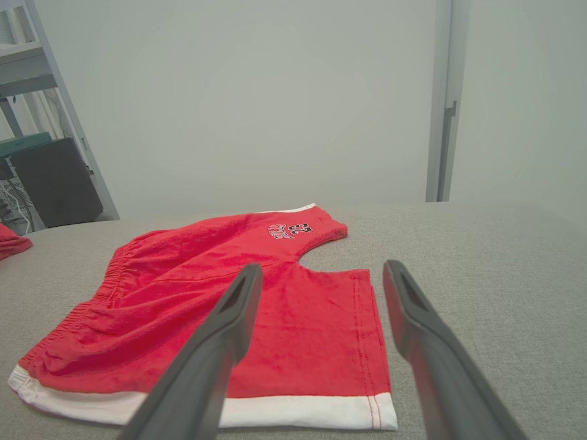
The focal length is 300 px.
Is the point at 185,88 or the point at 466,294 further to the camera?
the point at 185,88

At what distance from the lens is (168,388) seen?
0.061 meters

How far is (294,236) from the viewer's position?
0.416m

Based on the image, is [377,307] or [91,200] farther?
[91,200]

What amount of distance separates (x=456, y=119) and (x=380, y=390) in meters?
0.699

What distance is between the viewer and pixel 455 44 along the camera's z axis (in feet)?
2.124

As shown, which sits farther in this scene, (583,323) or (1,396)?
(1,396)

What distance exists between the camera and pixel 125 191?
3.165 ft

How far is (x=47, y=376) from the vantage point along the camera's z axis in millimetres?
234

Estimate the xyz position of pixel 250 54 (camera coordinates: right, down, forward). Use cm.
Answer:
(-9.8, -38.1, 74.0)

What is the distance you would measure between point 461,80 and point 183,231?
67.1 cm

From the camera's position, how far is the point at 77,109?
882 mm

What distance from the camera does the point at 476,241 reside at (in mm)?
359

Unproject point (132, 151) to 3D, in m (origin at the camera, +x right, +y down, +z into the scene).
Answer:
(-0.449, -0.190, 0.902)

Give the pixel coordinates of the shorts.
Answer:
(221, 287)

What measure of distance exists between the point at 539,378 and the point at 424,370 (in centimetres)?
20.6

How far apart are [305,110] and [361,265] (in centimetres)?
53.7

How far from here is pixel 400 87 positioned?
2.304 feet
